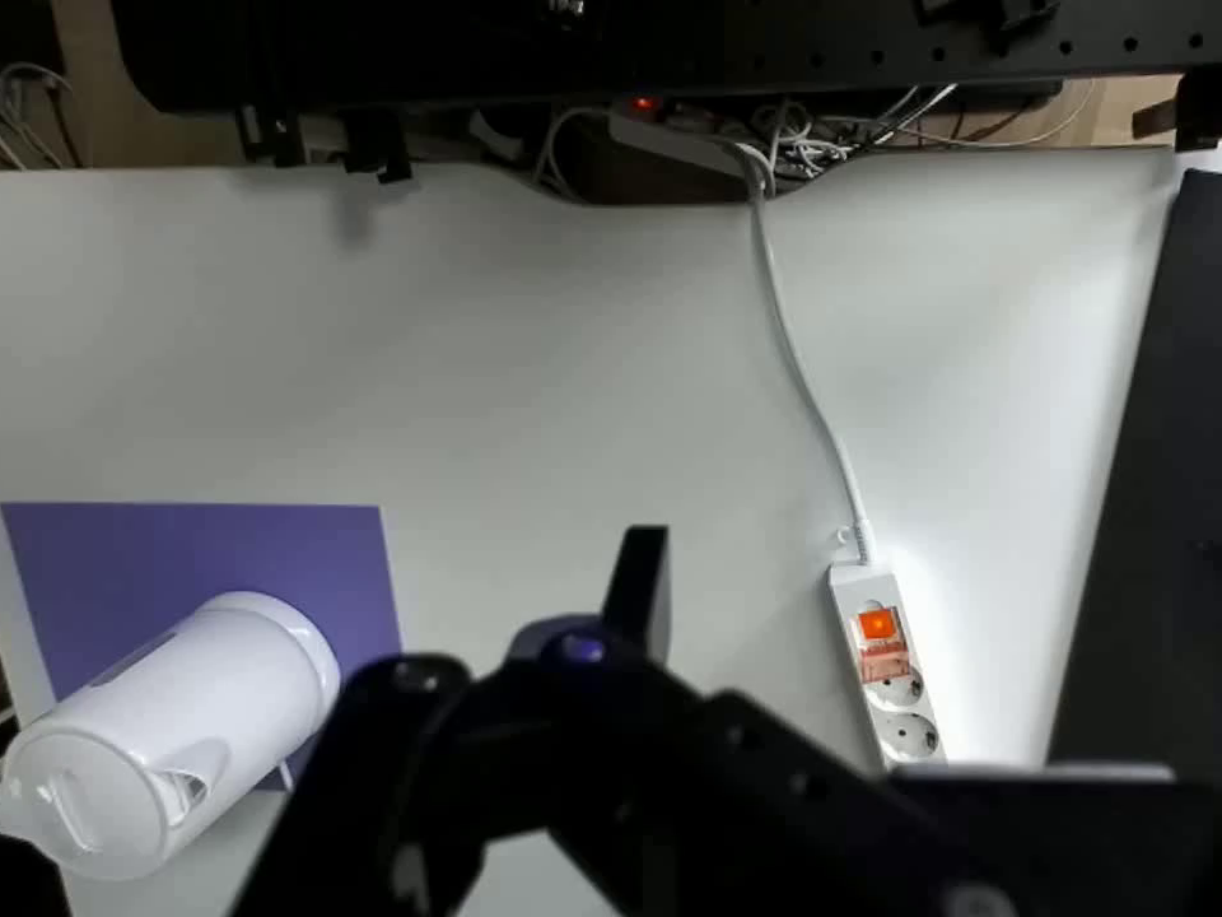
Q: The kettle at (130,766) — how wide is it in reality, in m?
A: 0.123 meters
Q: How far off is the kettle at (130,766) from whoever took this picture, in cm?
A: 57.3 centimeters
